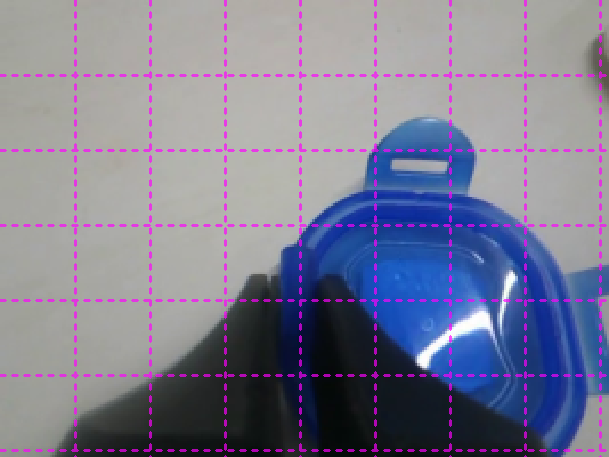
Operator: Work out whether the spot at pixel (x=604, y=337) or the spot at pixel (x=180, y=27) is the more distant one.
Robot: spot at pixel (x=180, y=27)
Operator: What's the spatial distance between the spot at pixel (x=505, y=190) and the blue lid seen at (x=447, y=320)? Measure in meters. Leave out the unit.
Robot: 0.055
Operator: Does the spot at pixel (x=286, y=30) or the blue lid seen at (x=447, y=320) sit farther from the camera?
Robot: spot at pixel (x=286, y=30)
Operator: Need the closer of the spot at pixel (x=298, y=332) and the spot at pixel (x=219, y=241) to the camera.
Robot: spot at pixel (x=298, y=332)
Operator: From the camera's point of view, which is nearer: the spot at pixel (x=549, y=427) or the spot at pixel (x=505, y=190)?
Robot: spot at pixel (x=549, y=427)
